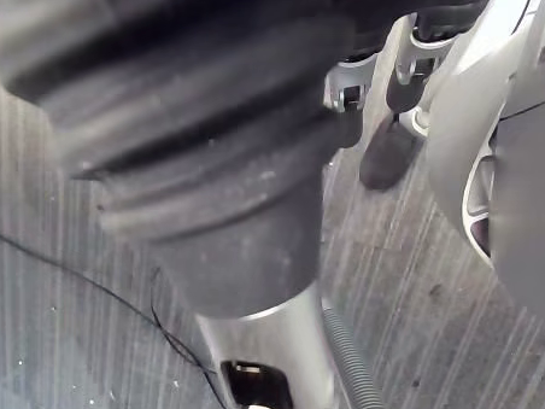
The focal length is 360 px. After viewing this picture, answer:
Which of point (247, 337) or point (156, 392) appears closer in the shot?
point (247, 337)

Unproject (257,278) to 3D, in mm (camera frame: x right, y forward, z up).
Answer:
(-3, 68, -14)

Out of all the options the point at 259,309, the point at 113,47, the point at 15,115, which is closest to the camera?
the point at 113,47

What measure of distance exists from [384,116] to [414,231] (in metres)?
0.19

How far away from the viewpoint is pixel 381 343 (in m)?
0.67

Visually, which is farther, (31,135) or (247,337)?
(31,135)

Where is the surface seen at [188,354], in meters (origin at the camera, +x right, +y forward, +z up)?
(-0.187, 0.777, -0.338)

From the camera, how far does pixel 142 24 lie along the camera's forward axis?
0.05m

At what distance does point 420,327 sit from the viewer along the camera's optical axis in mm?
655

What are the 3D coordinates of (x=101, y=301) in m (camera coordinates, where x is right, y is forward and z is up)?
(-0.399, 0.799, -0.226)

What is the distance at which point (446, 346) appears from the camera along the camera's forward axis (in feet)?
2.13

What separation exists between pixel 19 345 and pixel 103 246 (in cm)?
44.6

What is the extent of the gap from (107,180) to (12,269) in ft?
3.32

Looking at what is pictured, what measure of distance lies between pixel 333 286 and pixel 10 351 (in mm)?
905

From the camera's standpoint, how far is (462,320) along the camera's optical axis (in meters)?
0.64

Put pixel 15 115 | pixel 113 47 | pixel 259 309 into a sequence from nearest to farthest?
pixel 113 47, pixel 259 309, pixel 15 115

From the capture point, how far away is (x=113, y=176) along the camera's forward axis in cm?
6.0

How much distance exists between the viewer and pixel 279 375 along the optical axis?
0.248ft

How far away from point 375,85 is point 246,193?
1.985ft

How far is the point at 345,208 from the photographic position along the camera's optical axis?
64.8cm

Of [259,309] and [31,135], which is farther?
[31,135]

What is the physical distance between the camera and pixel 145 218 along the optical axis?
6.3 cm

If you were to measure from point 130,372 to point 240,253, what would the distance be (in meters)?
0.93
